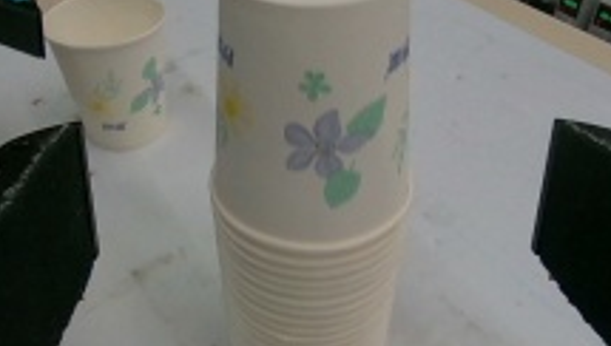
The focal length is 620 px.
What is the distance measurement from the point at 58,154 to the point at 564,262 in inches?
3.28

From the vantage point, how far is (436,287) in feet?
1.02

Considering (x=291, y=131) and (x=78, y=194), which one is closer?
(x=78, y=194)

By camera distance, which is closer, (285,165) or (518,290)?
(285,165)

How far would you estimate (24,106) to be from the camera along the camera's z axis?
427 mm

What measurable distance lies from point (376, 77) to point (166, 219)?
20.5cm

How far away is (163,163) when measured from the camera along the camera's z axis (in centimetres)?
38.2

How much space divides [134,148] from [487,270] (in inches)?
8.83

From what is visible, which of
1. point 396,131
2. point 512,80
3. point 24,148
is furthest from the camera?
point 512,80

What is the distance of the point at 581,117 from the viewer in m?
0.42

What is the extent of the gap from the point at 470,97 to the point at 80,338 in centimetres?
29.8

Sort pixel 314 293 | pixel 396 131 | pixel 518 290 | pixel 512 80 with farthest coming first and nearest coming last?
pixel 512 80, pixel 518 290, pixel 314 293, pixel 396 131

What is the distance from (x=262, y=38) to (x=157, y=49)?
0.22 metres

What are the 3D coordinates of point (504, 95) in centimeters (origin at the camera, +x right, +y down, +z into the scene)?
(13.7, -5.4, 44.0)

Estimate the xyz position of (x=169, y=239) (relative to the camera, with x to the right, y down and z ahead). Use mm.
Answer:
(-75, 36, 332)

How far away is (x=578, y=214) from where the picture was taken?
0.327ft

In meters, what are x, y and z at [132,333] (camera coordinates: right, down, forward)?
(-0.083, 0.076, 0.287)

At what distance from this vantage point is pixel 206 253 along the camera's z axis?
0.33m

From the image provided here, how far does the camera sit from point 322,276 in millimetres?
207

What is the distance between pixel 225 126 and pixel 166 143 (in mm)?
218

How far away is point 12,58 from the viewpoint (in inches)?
18.82

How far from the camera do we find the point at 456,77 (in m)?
0.46

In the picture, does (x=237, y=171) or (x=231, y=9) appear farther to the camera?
(x=237, y=171)
